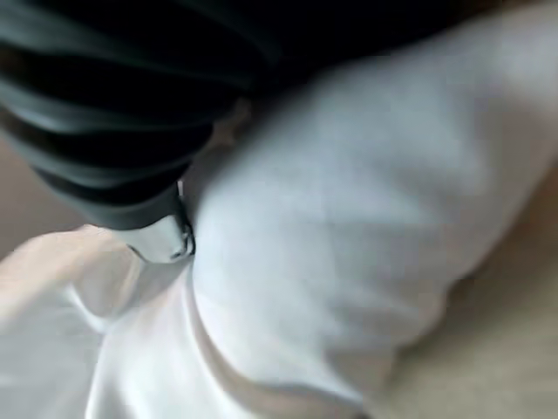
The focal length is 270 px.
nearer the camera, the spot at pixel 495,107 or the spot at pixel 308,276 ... the spot at pixel 495,107
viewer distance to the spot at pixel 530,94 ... 6.4 cm
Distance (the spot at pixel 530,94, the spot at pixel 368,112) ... 3.7 cm
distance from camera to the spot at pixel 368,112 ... 6.8 cm
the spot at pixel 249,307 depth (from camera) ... 9.2 cm
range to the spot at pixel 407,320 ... 8.1 cm
